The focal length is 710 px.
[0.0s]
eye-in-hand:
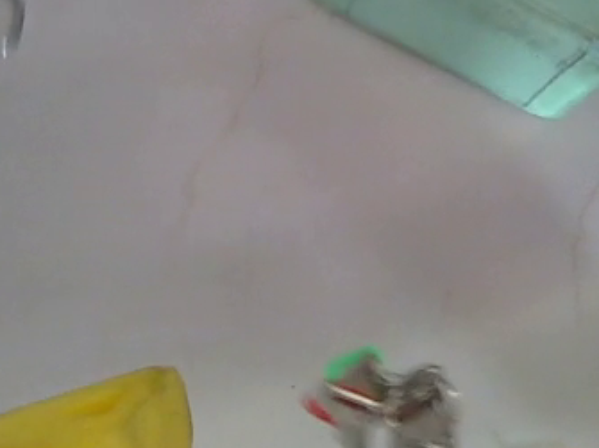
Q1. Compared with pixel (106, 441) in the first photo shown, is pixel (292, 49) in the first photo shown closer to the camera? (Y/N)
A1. N.

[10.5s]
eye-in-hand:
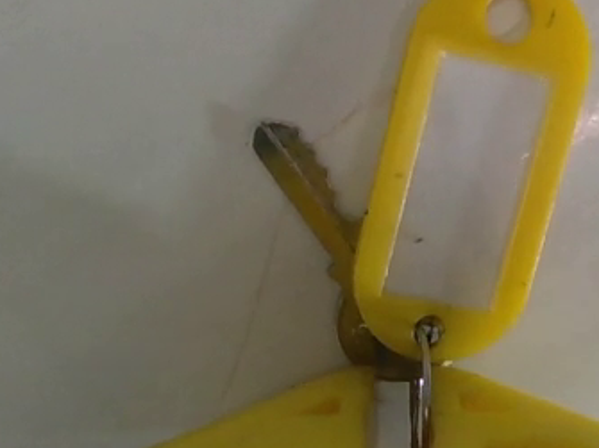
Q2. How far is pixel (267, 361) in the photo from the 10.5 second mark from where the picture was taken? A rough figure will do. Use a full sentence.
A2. From where the picture was taken, pixel (267, 361) in the photo from the 10.5 second mark is about 95 mm away.

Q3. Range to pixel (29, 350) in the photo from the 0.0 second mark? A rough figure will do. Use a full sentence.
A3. The estimated depth of pixel (29, 350) in the photo from the 0.0 second mark from the camera is 328 mm.

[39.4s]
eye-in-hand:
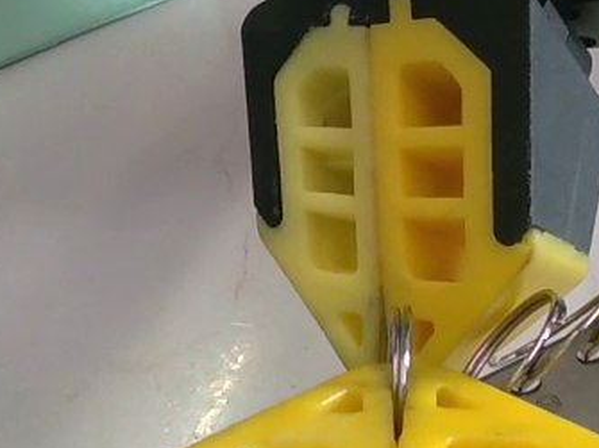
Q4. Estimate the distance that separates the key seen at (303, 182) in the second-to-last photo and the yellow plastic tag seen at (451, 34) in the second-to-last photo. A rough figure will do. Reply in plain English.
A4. Straight-line distance, the key seen at (303, 182) in the second-to-last photo to the yellow plastic tag seen at (451, 34) in the second-to-last photo: 25 mm.

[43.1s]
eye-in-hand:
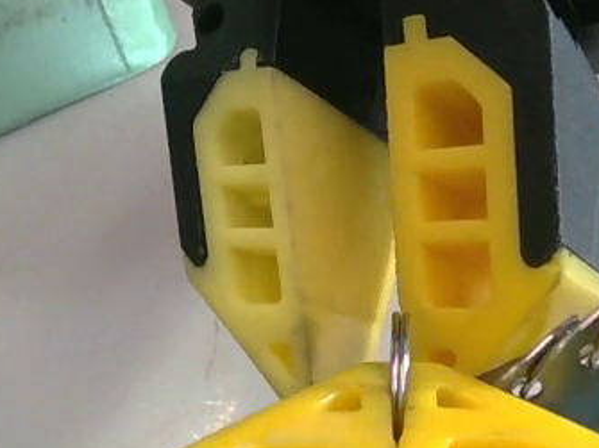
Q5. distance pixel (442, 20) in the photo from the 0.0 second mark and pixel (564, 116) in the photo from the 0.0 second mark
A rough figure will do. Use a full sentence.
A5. Pixel (442, 20) in the photo from the 0.0 second mark and pixel (564, 116) in the photo from the 0.0 second mark are 149 mm apart.

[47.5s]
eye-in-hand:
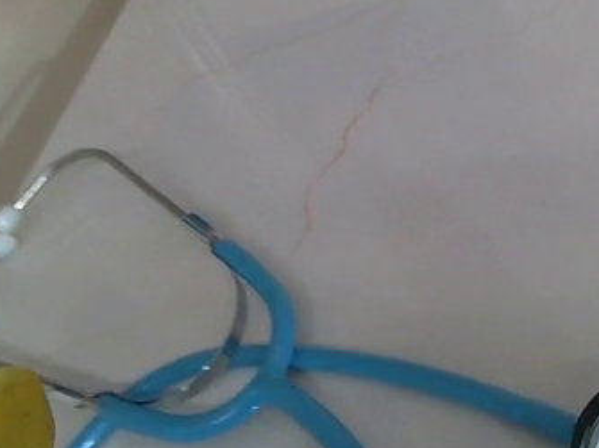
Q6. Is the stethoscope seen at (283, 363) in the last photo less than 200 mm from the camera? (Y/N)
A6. N.

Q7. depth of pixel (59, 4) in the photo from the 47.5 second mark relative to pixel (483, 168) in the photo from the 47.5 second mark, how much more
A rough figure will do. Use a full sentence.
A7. Along the optical axis, pixel (59, 4) in the photo from the 47.5 second mark is offset behind pixel (483, 168) in the photo from the 47.5 second mark by 247 mm.

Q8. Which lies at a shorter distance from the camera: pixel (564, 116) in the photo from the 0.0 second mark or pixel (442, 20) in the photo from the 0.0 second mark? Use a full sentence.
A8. The nearer to the camera, of pixel (564, 116) in the photo from the 0.0 second mark and pixel (442, 20) in the photo from the 0.0 second mark, is pixel (442, 20) in the photo from the 0.0 second mark.

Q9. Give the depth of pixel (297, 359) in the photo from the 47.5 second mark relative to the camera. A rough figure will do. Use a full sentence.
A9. The range from the camera to pixel (297, 359) in the photo from the 47.5 second mark is 244 mm.

